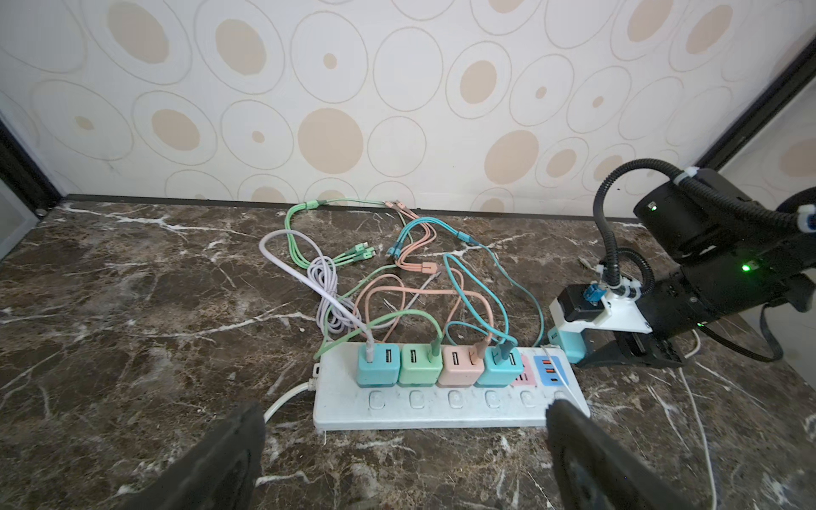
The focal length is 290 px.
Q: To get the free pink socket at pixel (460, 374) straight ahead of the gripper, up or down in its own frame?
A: down
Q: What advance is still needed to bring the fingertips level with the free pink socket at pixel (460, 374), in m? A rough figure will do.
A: 0.14 metres
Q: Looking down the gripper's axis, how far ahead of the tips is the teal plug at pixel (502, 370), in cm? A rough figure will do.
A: 14 centimetres
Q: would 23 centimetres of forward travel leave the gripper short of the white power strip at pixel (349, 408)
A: no
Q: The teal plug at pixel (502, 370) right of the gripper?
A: yes
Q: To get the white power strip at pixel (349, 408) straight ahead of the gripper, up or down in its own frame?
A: down
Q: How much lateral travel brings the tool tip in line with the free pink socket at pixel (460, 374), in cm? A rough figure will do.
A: 6 centimetres to the right
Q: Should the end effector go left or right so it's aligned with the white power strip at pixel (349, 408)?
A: left
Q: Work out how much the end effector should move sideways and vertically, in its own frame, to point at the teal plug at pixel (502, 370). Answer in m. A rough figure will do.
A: 0.10 metres to the right, 0.14 metres down
